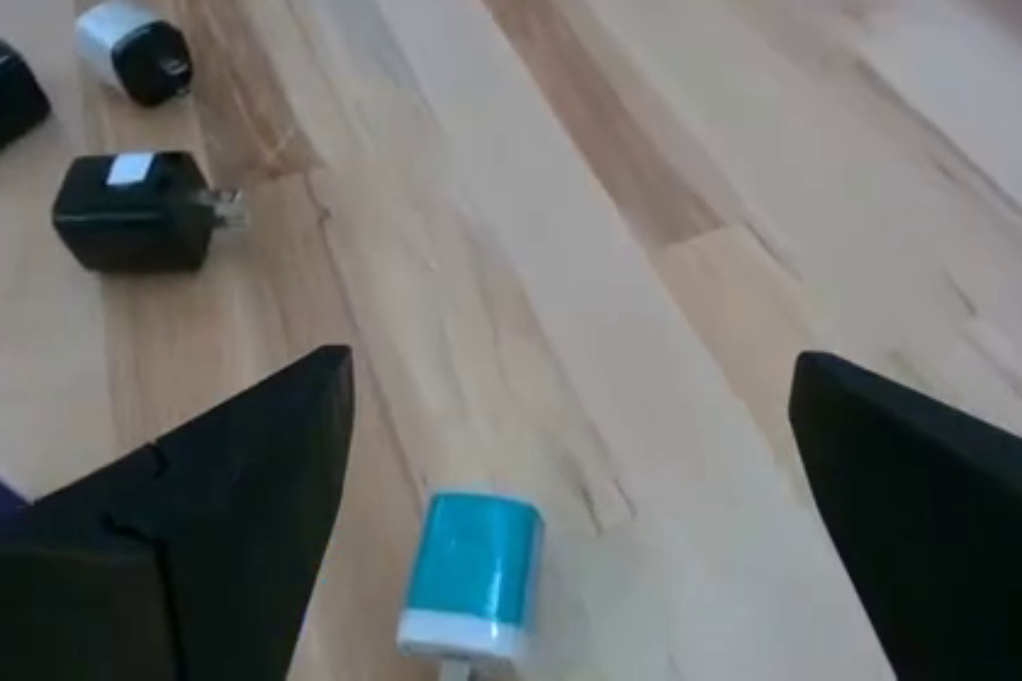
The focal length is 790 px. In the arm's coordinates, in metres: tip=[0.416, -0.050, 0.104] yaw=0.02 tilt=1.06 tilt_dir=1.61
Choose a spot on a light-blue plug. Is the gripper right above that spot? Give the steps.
Light-blue plug: at (468, 572)
Going straight down, the gripper lands at: (562, 618)
Offset right in the image: about -0.021 m
Offset up in the image: about 0.002 m
Image right, in the arm's axes = (cos(yaw), sin(yaw)) = (cos(0.02), sin(0.02)) = (1.000, 0.020)
Image up, in the arm's axes = (-sin(yaw), cos(yaw)) = (-0.020, 1.000)
Move = offset right * image right + offset up * image up = -0.021 * (1.000, 0.020) + 0.002 * (-0.020, 1.000) = (-0.021, 0.002) m
New position = tip + move = (0.416, -0.050) + (-0.021, 0.002) = (0.395, -0.048) m
Distance to move = sqrt((-0.021)^2 + 0.002^2) = 0.021 m
Lined up (within 0.02 m)? 0.021 >= 0.02, so no
